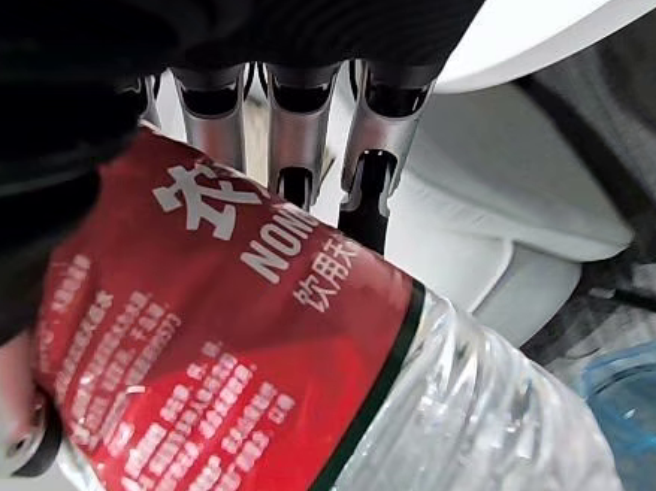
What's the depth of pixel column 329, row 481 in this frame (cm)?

8.1

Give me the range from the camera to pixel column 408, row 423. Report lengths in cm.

8.9

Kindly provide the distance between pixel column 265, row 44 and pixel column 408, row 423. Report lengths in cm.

7.3

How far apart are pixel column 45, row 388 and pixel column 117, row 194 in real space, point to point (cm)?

3.9

